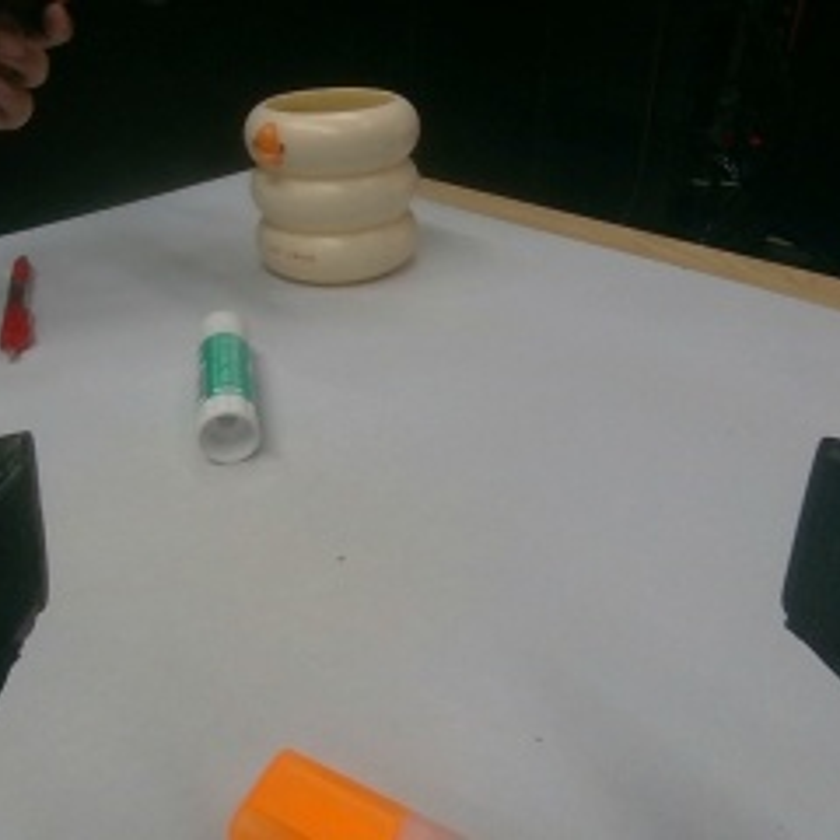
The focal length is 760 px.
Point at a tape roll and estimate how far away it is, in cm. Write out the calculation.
Pixel: (323, 131)
Edge pixels: (246, 133), (418, 133)
Size in pixels = 418 - 246 = 172 px
Actual size ≈ 9.7 cm
Distance from the camera = focal length * actual size / size in pixels = 760 * 9.7 / 172 = 42.9 cm
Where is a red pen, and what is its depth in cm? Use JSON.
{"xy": [19, 334], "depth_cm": 41.5}
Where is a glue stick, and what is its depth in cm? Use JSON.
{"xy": [225, 358], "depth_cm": 33.7}
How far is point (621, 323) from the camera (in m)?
0.401
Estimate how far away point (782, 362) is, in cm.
35.9
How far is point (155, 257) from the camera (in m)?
0.517
